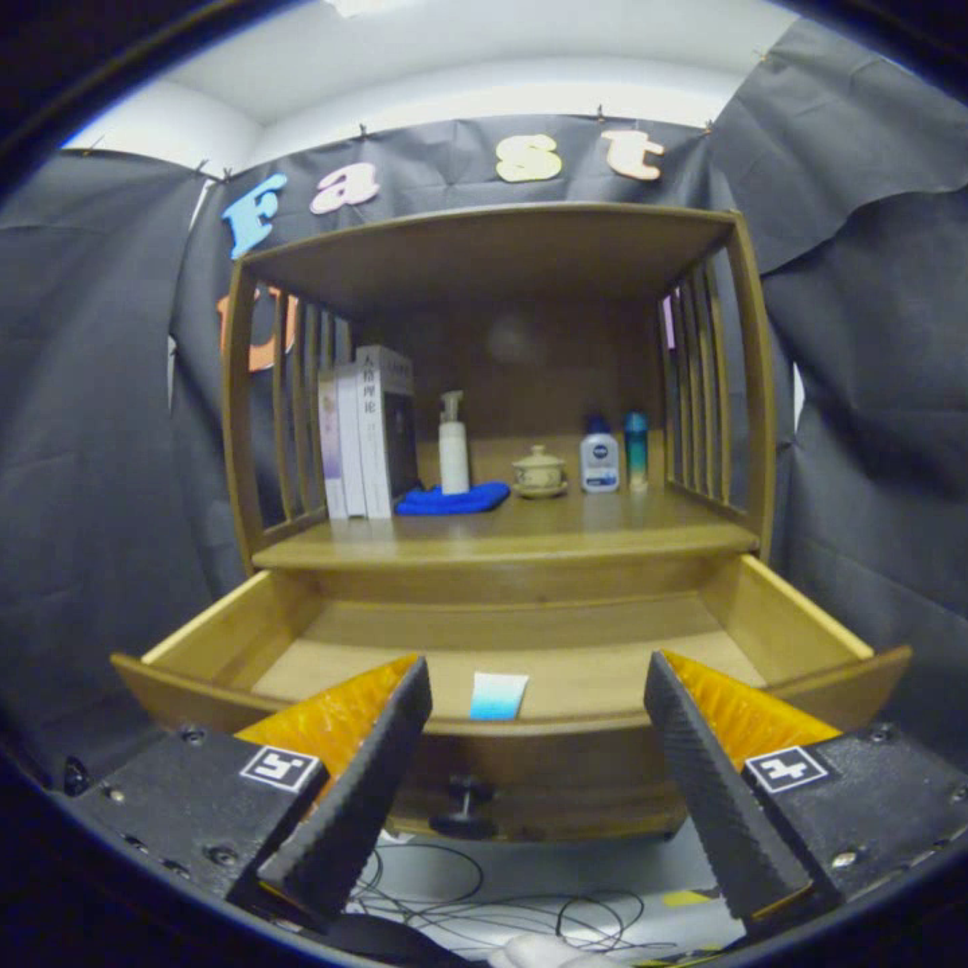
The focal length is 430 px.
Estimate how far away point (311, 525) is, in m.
0.527
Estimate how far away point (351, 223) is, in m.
0.884
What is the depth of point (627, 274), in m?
0.519
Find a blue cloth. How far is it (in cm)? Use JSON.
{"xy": [424, 502], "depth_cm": 59.8}
